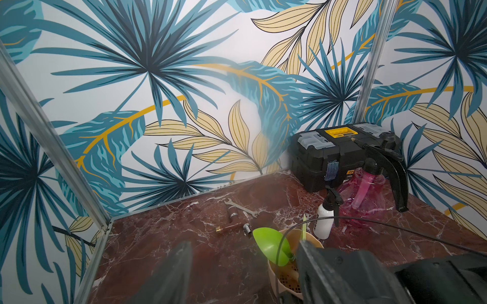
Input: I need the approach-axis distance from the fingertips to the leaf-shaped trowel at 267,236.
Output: Still 212 mm.
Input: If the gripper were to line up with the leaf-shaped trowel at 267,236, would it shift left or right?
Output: The answer is right.
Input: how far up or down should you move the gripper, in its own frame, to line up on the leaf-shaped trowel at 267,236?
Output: Shift 263 mm down.
